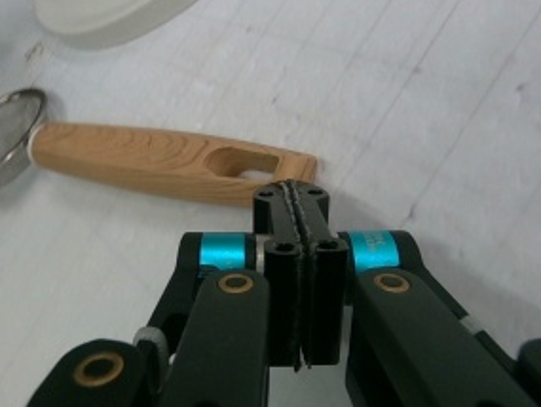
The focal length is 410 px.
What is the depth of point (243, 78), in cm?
14.3
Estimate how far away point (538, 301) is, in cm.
7.8
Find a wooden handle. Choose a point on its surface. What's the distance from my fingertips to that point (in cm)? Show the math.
Where the fingertips would meet: at (277, 225), depth: about 11.2 cm
Wooden handle: at (186, 166), depth: about 12.8 cm
Forward = object depth - fingertip depth = 12.8 - 11.2 = 1.6 cm
Right of the fingertips: about -2.7 cm
Down from the fingertips: about -1.7 cm
Total distance = sqrt(forward^2 + right^2 + down^2) = sqrt(1.6^2 + (-2.7)^2 + (-1.7)^2) = 3.6 cm
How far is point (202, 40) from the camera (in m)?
0.164
